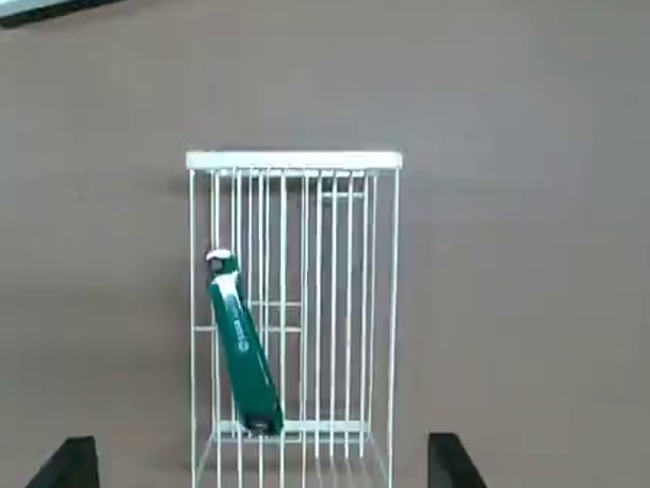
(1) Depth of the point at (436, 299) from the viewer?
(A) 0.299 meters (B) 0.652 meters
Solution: (B) 0.652 meters
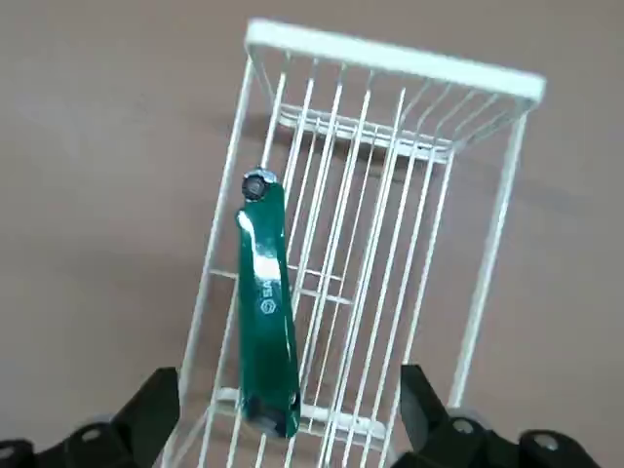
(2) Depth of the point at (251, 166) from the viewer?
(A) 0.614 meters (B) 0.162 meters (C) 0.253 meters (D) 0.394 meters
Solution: (D) 0.394 meters
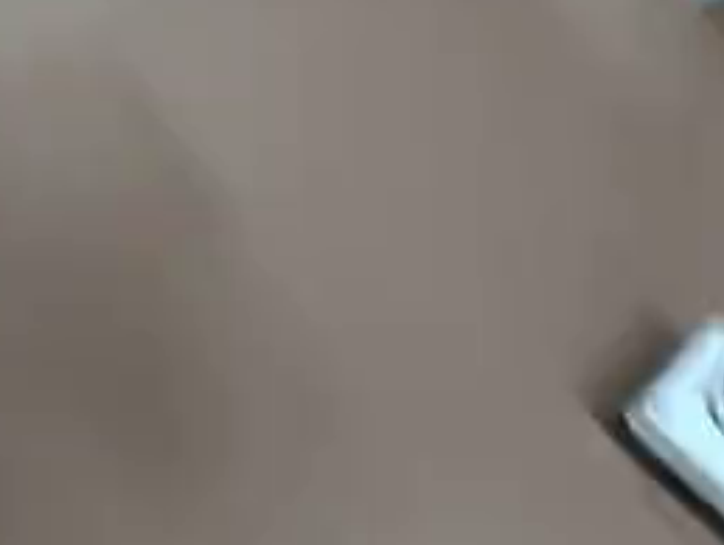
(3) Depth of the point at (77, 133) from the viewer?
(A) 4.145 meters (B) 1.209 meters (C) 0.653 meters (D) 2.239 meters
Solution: (C) 0.653 meters
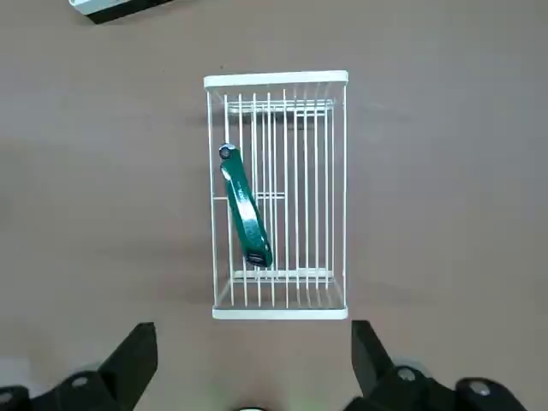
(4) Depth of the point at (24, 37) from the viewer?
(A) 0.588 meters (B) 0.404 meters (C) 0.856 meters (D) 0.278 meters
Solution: (A) 0.588 meters
